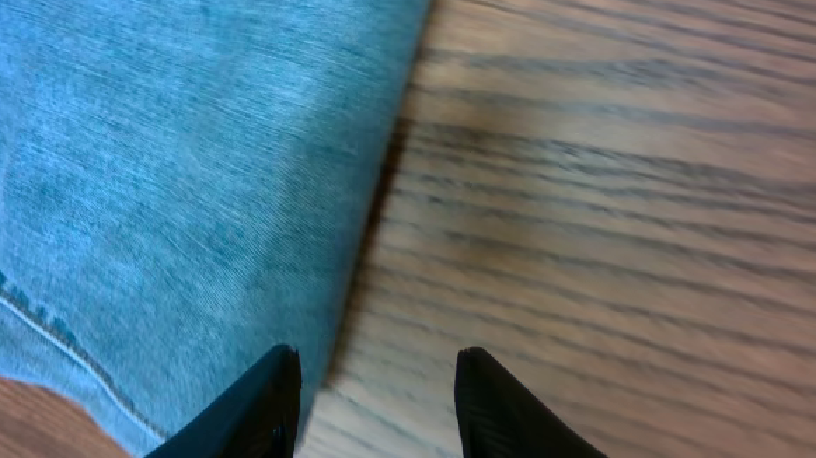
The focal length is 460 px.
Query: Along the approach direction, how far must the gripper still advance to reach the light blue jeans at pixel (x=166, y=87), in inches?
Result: approximately 3.1 in
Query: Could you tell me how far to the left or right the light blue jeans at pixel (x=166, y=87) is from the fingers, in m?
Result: 0.070 m to the left
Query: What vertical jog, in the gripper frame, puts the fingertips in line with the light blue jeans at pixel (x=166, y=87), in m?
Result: 0.044 m up
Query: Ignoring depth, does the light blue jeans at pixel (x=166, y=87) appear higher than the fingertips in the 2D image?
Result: yes
